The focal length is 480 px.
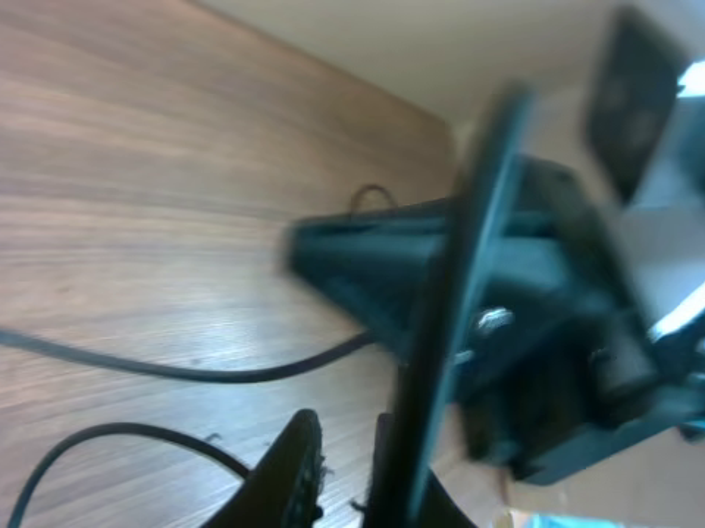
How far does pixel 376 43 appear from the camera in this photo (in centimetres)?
65.1

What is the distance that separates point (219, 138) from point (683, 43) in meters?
0.469

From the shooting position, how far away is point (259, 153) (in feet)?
1.818

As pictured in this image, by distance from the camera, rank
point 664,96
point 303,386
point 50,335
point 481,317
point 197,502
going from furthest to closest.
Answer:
point 303,386 > point 197,502 > point 50,335 > point 481,317 > point 664,96

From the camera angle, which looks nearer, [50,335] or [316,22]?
[50,335]

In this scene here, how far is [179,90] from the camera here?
48.1cm

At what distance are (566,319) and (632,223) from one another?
0.135 feet

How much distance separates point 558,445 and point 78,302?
0.366 metres

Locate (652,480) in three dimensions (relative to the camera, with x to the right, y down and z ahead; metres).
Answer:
(0.504, 0.363, 0.791)

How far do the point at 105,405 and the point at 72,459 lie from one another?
0.043 metres

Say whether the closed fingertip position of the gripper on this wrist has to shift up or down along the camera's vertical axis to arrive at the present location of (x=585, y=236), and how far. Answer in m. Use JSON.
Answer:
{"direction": "up", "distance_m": 0.042}

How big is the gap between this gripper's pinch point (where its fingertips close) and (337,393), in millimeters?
517

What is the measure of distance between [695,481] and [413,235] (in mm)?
893

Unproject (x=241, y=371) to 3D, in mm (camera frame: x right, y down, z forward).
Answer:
(-114, 111, 488)

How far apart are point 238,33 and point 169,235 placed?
0.885 ft

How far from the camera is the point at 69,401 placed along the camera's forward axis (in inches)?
14.16

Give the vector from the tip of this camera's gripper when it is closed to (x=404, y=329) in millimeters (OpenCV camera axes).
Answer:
(18, -13, 56)

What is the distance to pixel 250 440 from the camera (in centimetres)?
48.3

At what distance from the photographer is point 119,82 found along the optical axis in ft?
1.415

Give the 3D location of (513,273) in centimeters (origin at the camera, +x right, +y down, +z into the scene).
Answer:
(4.3, 0.3, 12.8)

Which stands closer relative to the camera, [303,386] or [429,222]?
[429,222]

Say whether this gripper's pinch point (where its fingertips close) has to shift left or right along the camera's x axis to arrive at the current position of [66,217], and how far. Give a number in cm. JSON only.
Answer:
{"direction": "left", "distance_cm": 22.8}

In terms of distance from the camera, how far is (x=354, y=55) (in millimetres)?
673

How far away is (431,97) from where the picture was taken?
0.845m

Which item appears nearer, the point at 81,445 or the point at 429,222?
the point at 429,222

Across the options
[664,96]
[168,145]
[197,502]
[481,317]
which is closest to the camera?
[664,96]

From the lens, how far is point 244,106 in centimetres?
54.6
